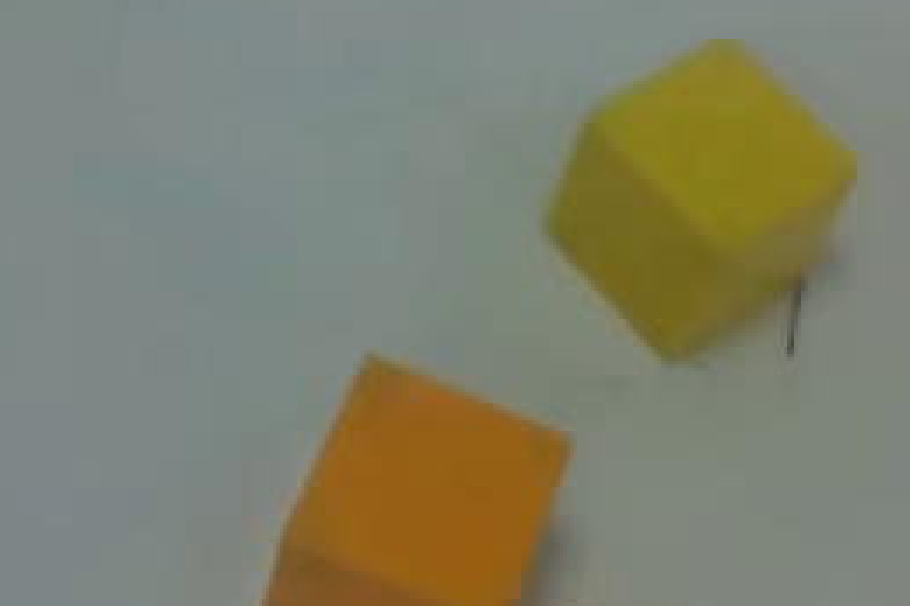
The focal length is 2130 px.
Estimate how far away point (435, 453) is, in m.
0.368
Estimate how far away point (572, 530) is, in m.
0.409
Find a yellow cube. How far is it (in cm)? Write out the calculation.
Position in the image: (701, 197)
Endpoints: (603, 292), (796, 99)
Span in pixels = √((796 - 603)² + (292 - 99)²) = 273 px
Physical span ≈ 5.5 cm
Distance = focal length × physical span / span in pixels = 2130 × 5.5 / 273 = 42.9 cm
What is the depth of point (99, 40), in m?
0.466
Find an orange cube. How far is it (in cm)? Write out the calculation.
Position in the image: (421, 534)
Endpoints: (303, 491), (526, 583)
Span in pixels = √((526 - 303)² + (583 - 491)²) = 241 px
Physical span ≈ 4.0 cm
Distance = focal length × physical span / span in pixels = 2130 × 4.0 / 241 = 35.4 cm
